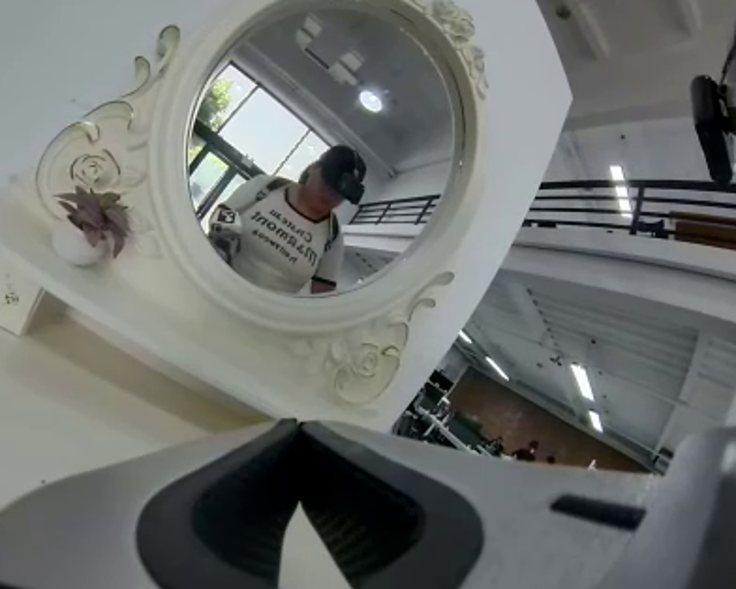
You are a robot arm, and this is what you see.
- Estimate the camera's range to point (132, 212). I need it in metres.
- About 0.273 m.
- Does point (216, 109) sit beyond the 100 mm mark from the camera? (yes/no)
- Yes
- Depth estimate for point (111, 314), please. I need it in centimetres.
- 20.4 cm or so.
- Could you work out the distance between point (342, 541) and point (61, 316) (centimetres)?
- ~41.3 cm
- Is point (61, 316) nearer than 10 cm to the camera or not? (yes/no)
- No
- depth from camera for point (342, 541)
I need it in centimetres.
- Approximately 8.2 cm.
